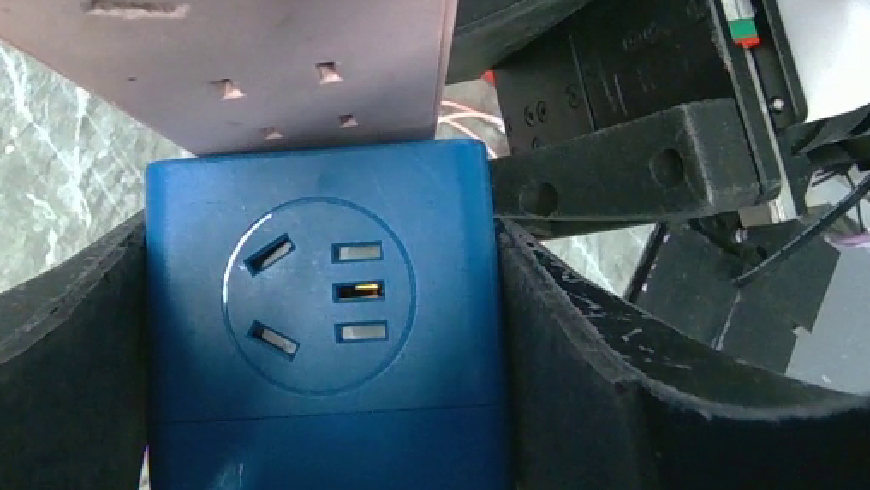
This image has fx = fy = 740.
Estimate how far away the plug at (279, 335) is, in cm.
11.8
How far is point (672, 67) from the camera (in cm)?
15.9
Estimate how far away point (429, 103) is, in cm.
11.5
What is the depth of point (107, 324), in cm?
10.6
